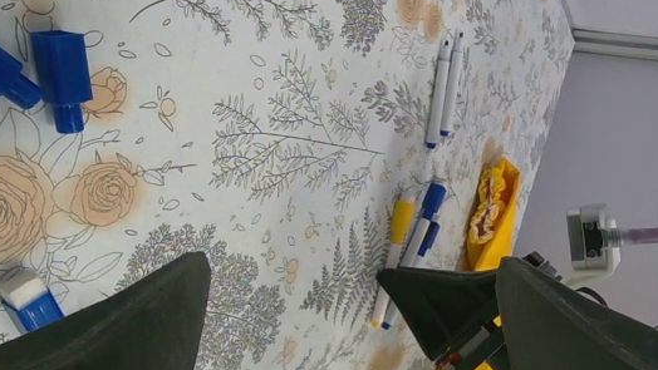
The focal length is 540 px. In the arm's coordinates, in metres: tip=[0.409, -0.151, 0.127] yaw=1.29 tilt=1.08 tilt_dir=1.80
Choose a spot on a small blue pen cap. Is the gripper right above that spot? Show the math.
Small blue pen cap: pixel (59, 48)
Going straight down, the gripper lands at: (92, 178)
Error right in the image ≈ -0.010 m
Error up in the image ≈ 0.051 m
Image right, in the arm's axes = (cos(yaw), sin(yaw)) = (cos(1.29), sin(1.29)) = (0.277, 0.961)
Image up, in the arm's axes = (-sin(yaw), cos(yaw)) = (-0.961, 0.277)
Move = error right × image right + error up × image up = -0.010 × (0.277, 0.961) + 0.051 × (-0.961, 0.277) = (-0.052, 0.005) m
New position = tip + move = (0.409, -0.151) + (-0.052, 0.005) = (0.357, -0.146) m
Length of the move = √((-0.052)² + 0.005²) = 0.052 m
Lined up (within 0.02 m)? 0.052 ≥ 0.02, so no
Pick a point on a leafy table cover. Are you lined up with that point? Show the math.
Leafy table cover: pixel (261, 6)
Going straight down, the gripper lands at: (92, 178)
Error right in the image ≈ 0.098 m
Error up in the image ≈ 0.055 m
Image right, in the arm's axes = (cos(yaw), sin(yaw)) = (cos(1.29), sin(1.29)) = (0.277, 0.961)
Image up, in the arm's axes = (-sin(yaw), cos(yaw)) = (-0.961, 0.277)
Move = error right × image right + error up × image up = 0.098 × (0.277, 0.961) + 0.055 × (-0.961, 0.277) = (-0.026, 0.109) m
New position = tip + move = (0.409, -0.151) + (-0.026, 0.109) = (0.383, -0.042) m
Length of the move = √((-0.026)² + 0.109²) = 0.112 m
Lined up (within 0.02 m)? 0.112 ≥ 0.02, so no
